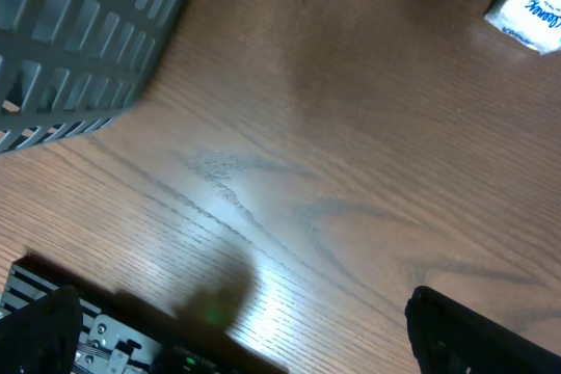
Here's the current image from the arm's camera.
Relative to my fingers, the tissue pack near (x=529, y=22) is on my right.
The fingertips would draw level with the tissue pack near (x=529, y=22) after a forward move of 190 mm.
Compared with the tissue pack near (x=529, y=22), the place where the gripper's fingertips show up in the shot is lower.
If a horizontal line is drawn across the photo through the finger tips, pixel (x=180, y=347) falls below it.
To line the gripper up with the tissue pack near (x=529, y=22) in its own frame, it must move 73 mm up.
